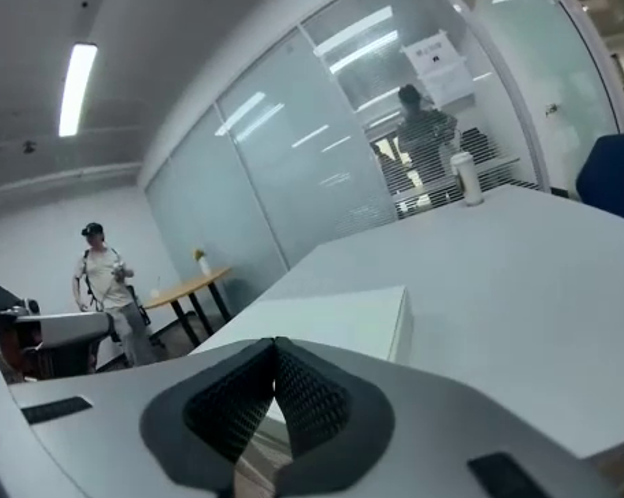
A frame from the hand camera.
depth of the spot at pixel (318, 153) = 1.51 meters
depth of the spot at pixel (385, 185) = 1.41 meters
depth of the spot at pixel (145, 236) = 2.61 meters
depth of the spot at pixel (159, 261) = 2.73 meters
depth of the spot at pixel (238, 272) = 2.30 meters
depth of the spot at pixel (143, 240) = 2.57 meters
